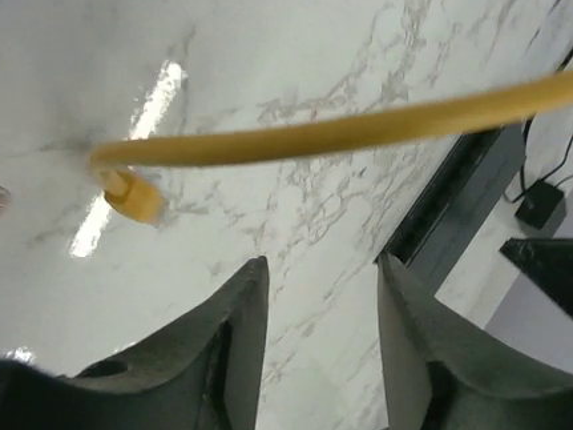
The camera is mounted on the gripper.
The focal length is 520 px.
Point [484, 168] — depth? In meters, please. 0.391 m
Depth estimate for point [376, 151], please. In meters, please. 0.314 m
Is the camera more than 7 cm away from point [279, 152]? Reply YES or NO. YES
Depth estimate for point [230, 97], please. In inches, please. 8.4 in
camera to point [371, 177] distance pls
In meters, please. 0.328 m
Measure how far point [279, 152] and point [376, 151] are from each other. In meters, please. 0.219 m
